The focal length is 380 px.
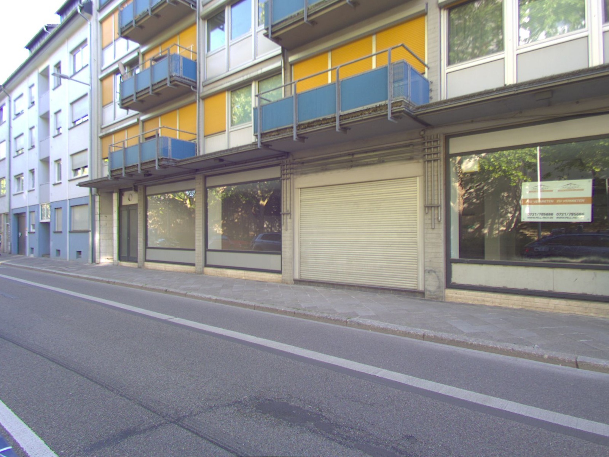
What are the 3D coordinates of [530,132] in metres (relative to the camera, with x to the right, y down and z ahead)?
(4.08, -1.69, 7.25)

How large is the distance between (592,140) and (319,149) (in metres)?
5.44

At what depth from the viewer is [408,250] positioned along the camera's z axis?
859 cm

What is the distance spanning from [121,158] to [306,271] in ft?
27.7

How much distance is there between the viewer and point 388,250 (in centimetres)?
887

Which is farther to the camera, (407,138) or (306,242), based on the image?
(306,242)

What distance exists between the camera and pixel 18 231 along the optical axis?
89.1 feet

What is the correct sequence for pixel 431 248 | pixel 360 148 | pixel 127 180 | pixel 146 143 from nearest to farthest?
pixel 431 248
pixel 360 148
pixel 146 143
pixel 127 180

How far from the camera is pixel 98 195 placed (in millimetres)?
17768

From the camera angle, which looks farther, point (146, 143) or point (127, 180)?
point (127, 180)

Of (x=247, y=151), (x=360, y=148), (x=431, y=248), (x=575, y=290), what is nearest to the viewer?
(x=575, y=290)

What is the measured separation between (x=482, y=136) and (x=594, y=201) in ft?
6.94

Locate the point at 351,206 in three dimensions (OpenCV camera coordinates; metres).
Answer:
(1.14, -0.53, 9.44)

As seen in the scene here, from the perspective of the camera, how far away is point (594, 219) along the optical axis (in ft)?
22.2

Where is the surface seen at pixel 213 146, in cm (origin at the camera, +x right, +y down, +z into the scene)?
(-310, -271, 1264)

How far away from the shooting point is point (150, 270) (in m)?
14.8

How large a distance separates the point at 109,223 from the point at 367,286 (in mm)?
14393

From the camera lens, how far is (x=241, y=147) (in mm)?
11913

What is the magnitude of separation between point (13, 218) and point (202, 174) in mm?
23236

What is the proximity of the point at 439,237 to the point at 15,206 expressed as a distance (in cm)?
3043

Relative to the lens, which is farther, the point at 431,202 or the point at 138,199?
the point at 138,199

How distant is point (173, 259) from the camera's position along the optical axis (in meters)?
14.0

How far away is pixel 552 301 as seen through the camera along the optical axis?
7.00m
